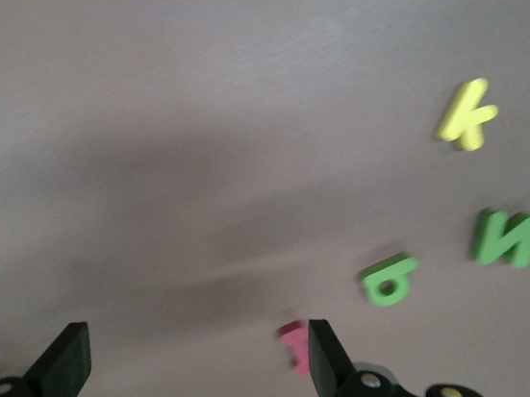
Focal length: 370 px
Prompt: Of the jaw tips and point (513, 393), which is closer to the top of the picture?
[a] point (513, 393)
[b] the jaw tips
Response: [b]

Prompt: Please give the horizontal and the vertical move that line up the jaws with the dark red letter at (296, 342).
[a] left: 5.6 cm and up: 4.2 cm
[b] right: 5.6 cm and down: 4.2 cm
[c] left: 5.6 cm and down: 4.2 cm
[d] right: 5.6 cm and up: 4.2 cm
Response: [b]

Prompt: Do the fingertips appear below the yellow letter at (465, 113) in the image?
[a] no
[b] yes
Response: [b]

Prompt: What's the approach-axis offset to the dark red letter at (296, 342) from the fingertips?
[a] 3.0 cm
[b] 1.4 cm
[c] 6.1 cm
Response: [c]

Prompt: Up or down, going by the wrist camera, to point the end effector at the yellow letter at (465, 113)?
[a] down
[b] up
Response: [b]

